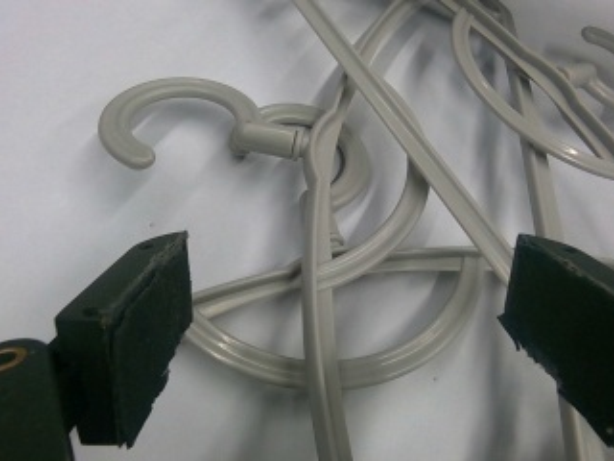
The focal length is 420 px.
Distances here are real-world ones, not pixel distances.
What's the length of the vector from the point at (165, 281) to the point at (87, 52)? Roughly is fine.
18 cm
Is the point at (165, 281) nearer than 18 cm to the camera or not? Reply YES or NO.
YES
Looking at this photo, what's the depth of the point at (528, 390)? Roughly is fine.
16 cm
Depth of the point at (444, 104) from the viewer? Roughly is fine.
23 cm
Depth reading at the point at (572, 45)? Roughly is fine.
28 cm
Camera distance of the point at (87, 52)? Roughly is fine.
21 cm
Find the depth of the point at (275, 275). Roughly is fine.
16 cm
Depth of the point at (227, 125) from the viewer? Roughly is fine.
20 cm
